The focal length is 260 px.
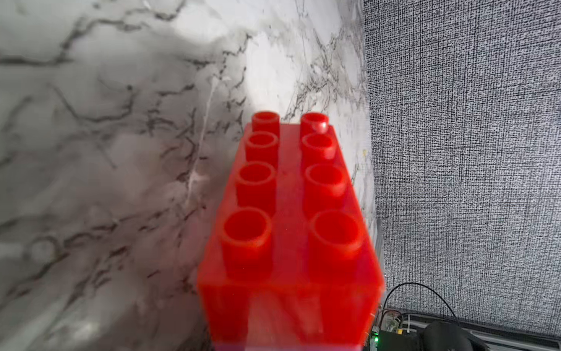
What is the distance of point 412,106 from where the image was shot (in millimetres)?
527

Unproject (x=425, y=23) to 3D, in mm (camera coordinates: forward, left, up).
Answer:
(475, -261, 255)

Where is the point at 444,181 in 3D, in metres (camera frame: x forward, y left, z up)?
(0.555, -0.354, -0.013)

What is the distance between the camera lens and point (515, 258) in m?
0.564

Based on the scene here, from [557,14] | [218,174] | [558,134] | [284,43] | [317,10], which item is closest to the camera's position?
[218,174]

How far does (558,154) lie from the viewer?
1.584 feet

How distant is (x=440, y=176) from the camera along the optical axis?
1.823ft

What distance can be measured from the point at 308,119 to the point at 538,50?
0.579 m

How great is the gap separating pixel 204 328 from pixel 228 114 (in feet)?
0.229

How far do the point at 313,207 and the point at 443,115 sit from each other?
1.841 ft

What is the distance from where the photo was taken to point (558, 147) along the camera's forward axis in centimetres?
48.1

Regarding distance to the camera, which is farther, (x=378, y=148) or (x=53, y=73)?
(x=378, y=148)

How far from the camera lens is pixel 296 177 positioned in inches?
3.00

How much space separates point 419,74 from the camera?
0.505 m

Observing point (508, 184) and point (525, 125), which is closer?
point (525, 125)

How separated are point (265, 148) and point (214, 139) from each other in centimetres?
2.1

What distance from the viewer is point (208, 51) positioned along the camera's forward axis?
0.285 ft

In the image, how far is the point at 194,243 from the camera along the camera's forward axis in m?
0.079

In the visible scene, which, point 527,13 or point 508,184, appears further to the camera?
point 508,184

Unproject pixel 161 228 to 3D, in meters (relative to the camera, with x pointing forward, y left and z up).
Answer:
(0.069, 0.032, -0.014)

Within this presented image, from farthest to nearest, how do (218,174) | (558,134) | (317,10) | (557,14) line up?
(558,134)
(557,14)
(317,10)
(218,174)

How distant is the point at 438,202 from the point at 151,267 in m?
0.641

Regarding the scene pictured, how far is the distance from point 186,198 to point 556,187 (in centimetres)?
70.5
